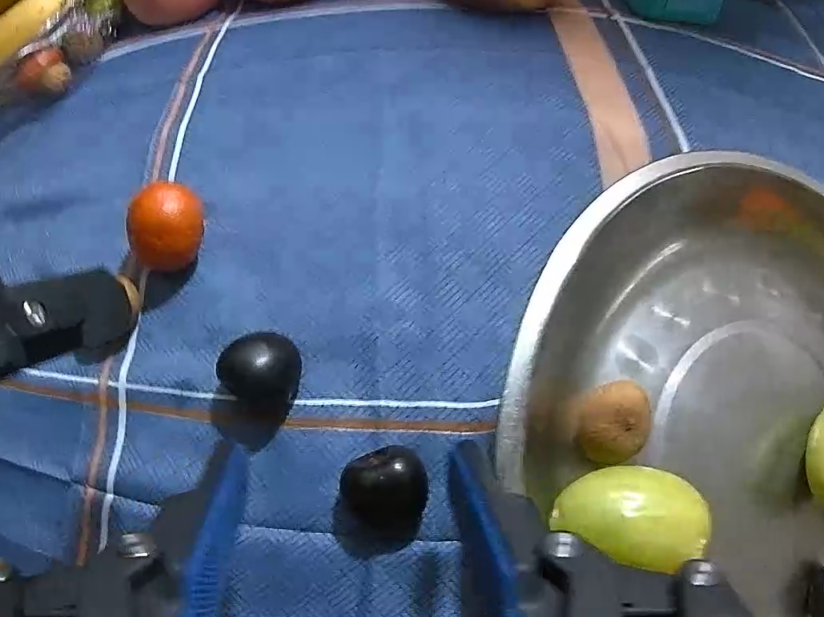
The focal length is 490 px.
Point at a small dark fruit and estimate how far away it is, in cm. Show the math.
Pixel: (383, 485)
Opposite edges: (339, 488), (428, 488)
Size in the image = 428 − 339 = 89 px
Physical size ≈ 2.6 cm
Distance from the camera = focal length × physical size ÷ size in the image = 490 × 2.6 ÷ 89 = 14.3 cm
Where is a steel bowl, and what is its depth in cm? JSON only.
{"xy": [716, 279], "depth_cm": 15.5}
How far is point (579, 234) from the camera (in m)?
0.139
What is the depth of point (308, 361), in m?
0.172
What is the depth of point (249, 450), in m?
0.164
